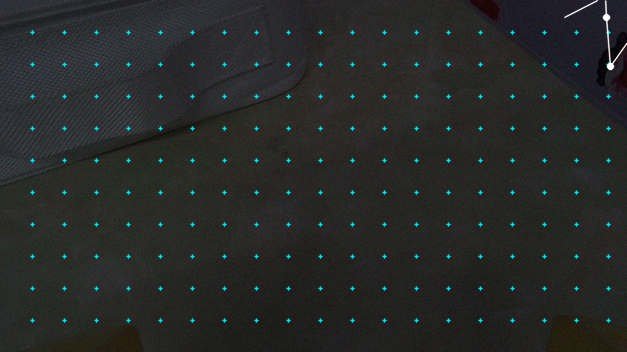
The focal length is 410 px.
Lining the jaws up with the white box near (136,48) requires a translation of 10 centimetres left and 5 centimetres up.
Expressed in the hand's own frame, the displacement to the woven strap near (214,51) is 7 centimetres left, 5 centimetres up and 15 centimetres forward.
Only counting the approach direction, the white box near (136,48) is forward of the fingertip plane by 14 centimetres.
